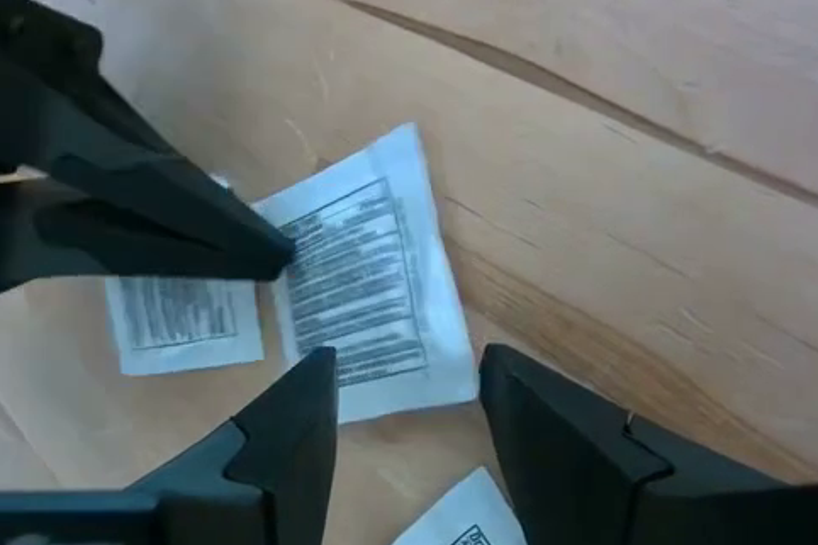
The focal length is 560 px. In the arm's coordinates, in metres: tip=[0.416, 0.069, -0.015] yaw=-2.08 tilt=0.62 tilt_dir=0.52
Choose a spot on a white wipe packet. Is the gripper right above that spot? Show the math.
White wipe packet: at (367, 301)
Spot straight below the gripper: (427, 378)
Error right in the picture ≈ -0.009 m
Error up in the picture ≈ 0.016 m
Picture right, in the arm's axes = (cos(yaw), sin(yaw)) = (cos(-2.08), sin(-2.08)) = (-0.487, -0.873)
Picture up, in the arm's axes = (-sin(yaw), cos(yaw)) = (0.873, -0.487)
Move = error right × picture right + error up × picture up = -0.009 × (-0.487, -0.873) + 0.016 × (0.873, -0.487) = (0.018, 0.000) m
Target = tip + move = (0.416, 0.069) + (0.018, 0.000) = (0.434, 0.069) m
Length of the move = √(0.018² + 0.000²) = 0.018 m
Lined up (within 0.02 m)? 0.018 < 0.02, so yes
